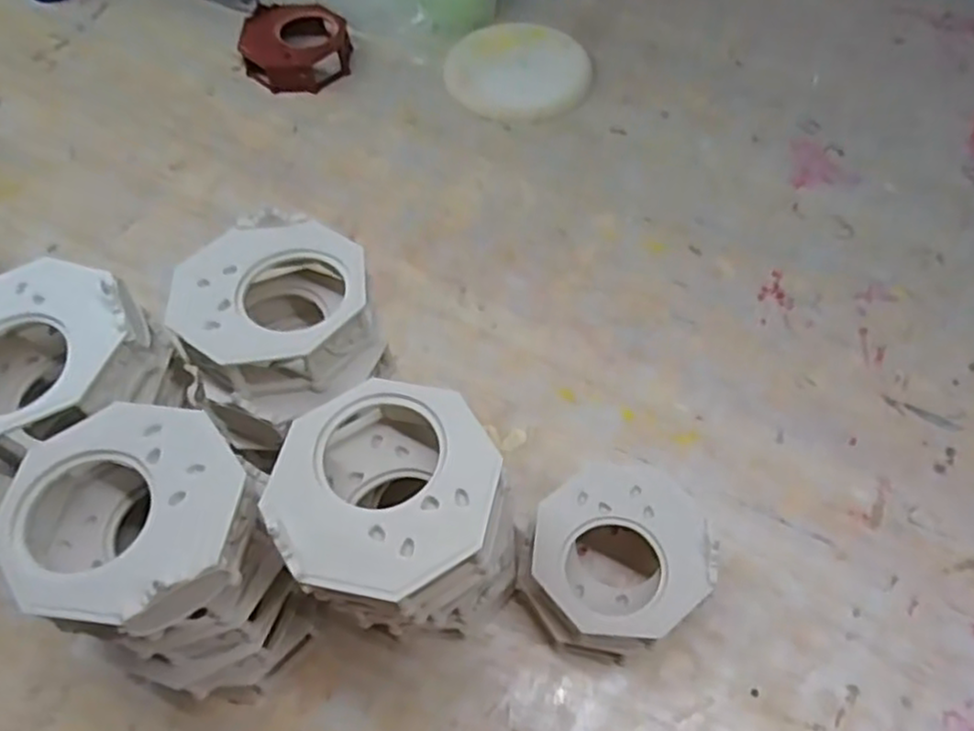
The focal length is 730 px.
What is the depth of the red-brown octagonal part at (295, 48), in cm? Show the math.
Opposite edges: (237, 47), (352, 47)
True span: about 13.1 cm
Span in pixels = 352 - 237 = 115 px
Distance from the camera = focal length * true span / span in pixels = 730 * 13.1 / 115 = 83.2 cm
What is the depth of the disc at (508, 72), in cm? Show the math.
Opposite edges: (442, 72), (592, 72)
True span: about 16.9 cm
Span in pixels = 592 - 442 = 150 px
Distance from the camera = focal length * true span / span in pixels = 730 * 16.9 / 150 = 82.2 cm
